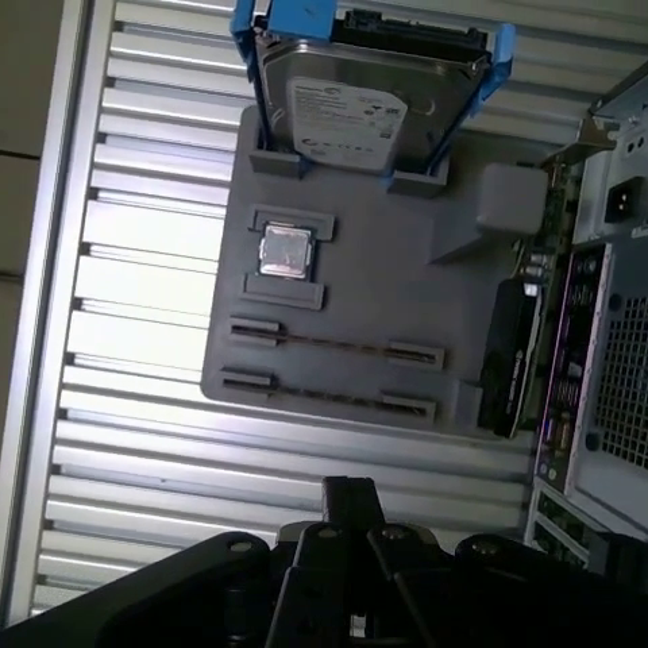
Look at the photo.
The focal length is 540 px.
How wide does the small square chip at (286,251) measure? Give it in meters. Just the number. 0.035
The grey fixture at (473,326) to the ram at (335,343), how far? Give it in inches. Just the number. 3.8
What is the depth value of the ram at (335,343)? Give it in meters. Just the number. 0.367
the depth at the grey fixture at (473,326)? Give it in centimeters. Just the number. 36.9
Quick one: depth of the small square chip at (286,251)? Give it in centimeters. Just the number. 35.7
